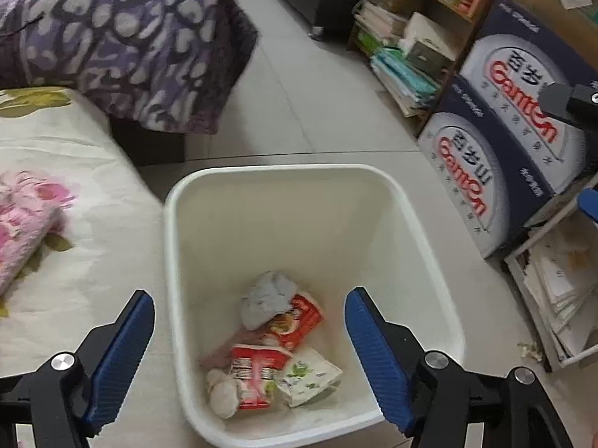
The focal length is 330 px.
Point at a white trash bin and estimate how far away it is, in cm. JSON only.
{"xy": [418, 233], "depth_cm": 27.5}
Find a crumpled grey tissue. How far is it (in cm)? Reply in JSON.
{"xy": [269, 301], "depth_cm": 42.6}
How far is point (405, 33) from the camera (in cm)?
76.3
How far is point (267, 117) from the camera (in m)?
0.755
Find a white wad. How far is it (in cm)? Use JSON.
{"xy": [222, 393], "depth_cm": 35.7}
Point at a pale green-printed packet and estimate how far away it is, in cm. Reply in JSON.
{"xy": [311, 375], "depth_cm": 39.4}
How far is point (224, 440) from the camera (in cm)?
16.2
